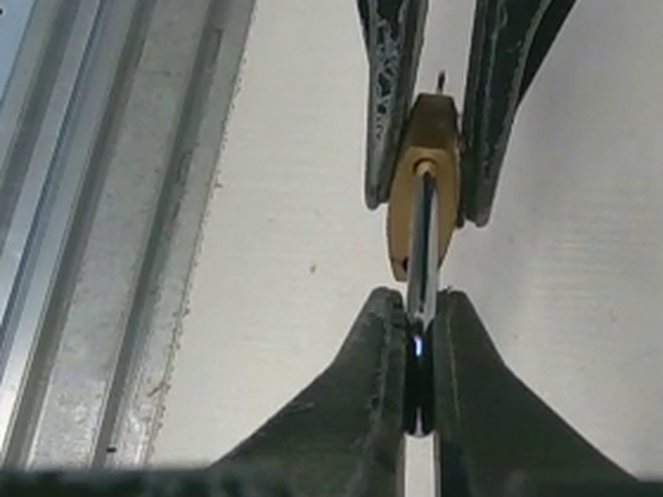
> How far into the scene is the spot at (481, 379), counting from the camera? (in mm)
Close to 104 mm.
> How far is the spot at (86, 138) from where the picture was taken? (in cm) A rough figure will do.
Roughly 34 cm from the viewpoint.
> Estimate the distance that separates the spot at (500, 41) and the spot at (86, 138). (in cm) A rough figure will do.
approx 21 cm
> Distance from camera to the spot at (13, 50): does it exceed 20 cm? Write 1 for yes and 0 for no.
1
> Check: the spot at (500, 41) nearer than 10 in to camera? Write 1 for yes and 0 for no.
1
